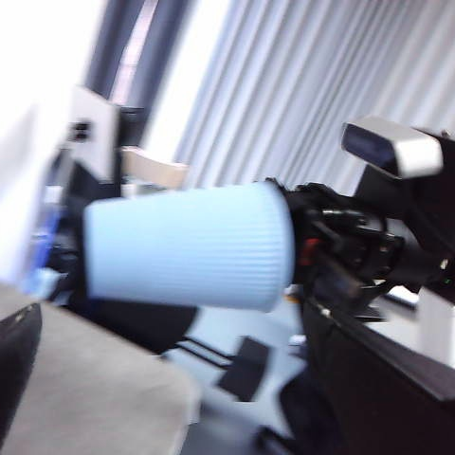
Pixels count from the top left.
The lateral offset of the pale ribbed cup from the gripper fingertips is 0.025m right.
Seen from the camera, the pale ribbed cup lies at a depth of 0.259m.
